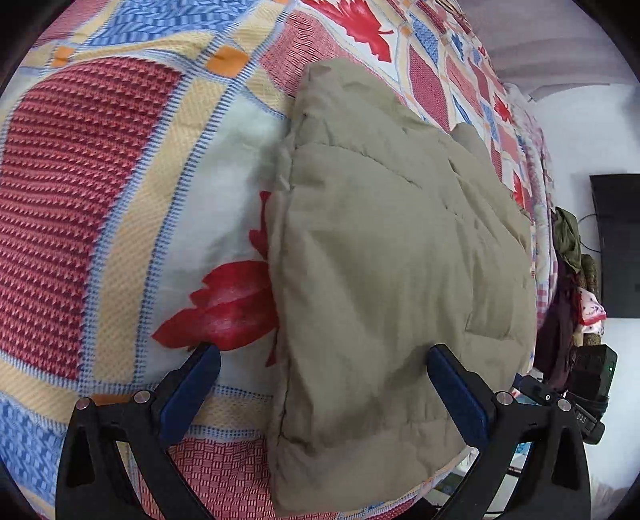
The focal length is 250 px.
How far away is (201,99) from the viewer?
0.280 ft

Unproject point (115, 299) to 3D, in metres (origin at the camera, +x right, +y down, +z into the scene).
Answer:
(-0.078, 0.009, 0.069)

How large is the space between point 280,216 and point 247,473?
0.14 meters

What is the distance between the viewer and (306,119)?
10.0 cm

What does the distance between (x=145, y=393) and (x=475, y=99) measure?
0.67 meters

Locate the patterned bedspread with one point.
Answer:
(92, 208)

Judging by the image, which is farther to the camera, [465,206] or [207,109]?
[465,206]

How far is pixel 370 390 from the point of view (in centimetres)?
10.1

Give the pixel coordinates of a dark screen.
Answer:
(616, 244)

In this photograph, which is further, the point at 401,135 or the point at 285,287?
the point at 401,135

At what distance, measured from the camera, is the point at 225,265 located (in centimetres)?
9.9

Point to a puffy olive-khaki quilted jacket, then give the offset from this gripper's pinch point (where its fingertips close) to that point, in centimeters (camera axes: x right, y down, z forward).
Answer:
[392, 256], offset (3.0, -4.2, -2.8)

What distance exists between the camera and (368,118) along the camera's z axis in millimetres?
112

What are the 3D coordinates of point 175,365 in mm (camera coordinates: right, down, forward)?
(-61, 37, 84)

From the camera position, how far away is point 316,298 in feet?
0.30

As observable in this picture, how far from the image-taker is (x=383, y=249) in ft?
0.33

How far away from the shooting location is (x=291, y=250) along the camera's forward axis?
3.63 inches

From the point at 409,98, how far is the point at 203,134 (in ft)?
0.77

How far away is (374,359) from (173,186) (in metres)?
0.12

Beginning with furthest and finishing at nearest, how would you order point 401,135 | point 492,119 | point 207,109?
point 492,119, point 401,135, point 207,109
